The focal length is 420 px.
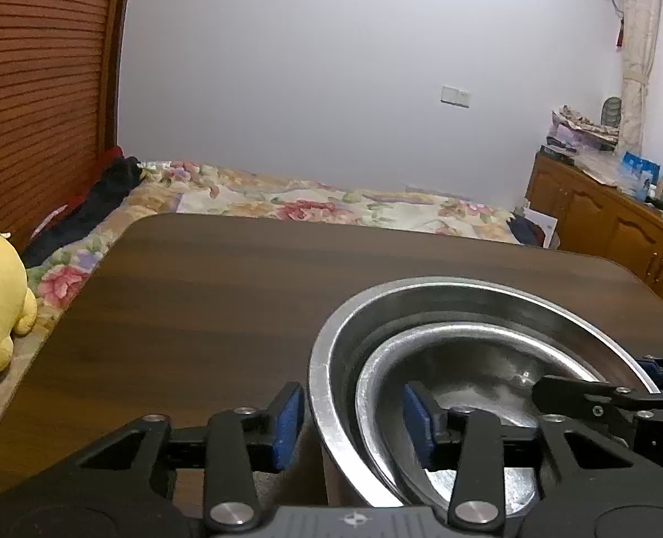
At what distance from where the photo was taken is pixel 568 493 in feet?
0.185

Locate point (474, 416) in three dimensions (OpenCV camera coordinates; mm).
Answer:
(35, 37, 95)

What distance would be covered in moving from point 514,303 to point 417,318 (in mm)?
57

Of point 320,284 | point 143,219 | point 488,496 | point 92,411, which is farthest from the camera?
point 143,219

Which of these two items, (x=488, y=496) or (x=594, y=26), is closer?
(x=488, y=496)

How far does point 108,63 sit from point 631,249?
1973 millimetres

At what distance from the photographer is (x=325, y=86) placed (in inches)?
76.26

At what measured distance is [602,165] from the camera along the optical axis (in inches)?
65.68

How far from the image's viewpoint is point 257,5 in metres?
1.713

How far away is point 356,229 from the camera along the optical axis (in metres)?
0.467

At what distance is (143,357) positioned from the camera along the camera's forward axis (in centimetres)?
24.2

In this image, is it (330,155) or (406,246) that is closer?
(406,246)

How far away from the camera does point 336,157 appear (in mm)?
2111

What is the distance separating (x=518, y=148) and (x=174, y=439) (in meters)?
2.427

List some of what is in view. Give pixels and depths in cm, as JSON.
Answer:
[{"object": "large bowl", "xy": [464, 299], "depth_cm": 21.3}, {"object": "dark wooden table", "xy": [220, 299], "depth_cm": 31.1}, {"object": "smaller bowl", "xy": [470, 388], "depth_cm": 20.2}]

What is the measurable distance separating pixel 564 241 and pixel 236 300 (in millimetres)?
1988

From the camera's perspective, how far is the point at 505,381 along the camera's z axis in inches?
7.90

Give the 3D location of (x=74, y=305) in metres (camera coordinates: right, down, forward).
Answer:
(-0.199, 0.025, 0.277)
